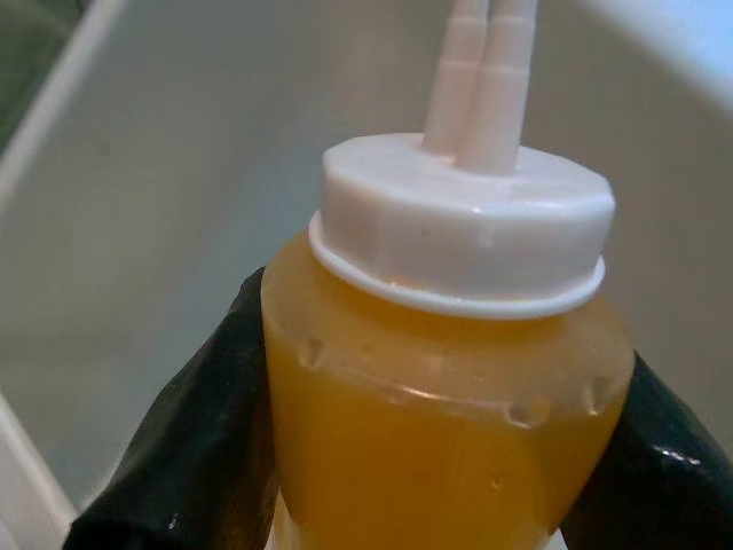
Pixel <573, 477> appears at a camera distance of 6.0 cm.
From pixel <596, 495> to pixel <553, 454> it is 1.4 cm.
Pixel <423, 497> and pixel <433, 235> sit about 3.2 cm from each other.
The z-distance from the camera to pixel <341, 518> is 6.1 cm.
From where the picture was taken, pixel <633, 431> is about 5.8 cm away.
